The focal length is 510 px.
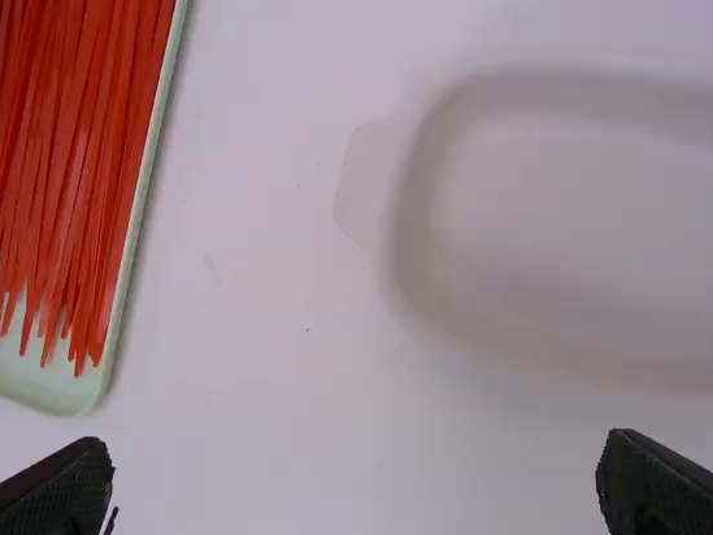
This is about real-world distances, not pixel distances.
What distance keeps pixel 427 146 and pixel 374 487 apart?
7.34 inches

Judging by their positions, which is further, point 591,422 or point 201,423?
point 201,423

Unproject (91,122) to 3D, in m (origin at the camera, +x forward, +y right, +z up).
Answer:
(0.327, -0.171, 0.093)

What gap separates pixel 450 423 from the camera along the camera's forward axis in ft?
0.89

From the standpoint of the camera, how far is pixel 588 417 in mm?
254

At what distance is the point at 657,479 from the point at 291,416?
0.24 meters

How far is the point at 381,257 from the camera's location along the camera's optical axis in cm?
24.1

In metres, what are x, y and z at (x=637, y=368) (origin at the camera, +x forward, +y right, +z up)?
(0.248, 0.137, -0.049)

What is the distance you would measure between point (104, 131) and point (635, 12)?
31.1cm

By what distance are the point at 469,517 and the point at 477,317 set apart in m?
0.11

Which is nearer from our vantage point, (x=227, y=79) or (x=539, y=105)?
(x=539, y=105)

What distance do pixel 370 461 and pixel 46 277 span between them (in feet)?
0.80

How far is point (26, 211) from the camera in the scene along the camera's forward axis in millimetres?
340

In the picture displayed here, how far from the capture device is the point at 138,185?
0.31 m

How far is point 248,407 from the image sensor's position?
0.987 ft

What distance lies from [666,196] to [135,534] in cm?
36.3

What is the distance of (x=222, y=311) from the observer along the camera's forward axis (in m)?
0.31

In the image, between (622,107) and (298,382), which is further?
(298,382)

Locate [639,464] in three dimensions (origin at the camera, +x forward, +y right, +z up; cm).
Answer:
(8.2, 4.6, -3.2)

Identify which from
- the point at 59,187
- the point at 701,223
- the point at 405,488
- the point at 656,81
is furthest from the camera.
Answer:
the point at 59,187

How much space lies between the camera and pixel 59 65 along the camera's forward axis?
334 mm

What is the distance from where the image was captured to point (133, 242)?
0.32 metres

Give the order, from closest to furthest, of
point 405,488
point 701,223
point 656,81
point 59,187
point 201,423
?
point 656,81, point 701,223, point 405,488, point 201,423, point 59,187
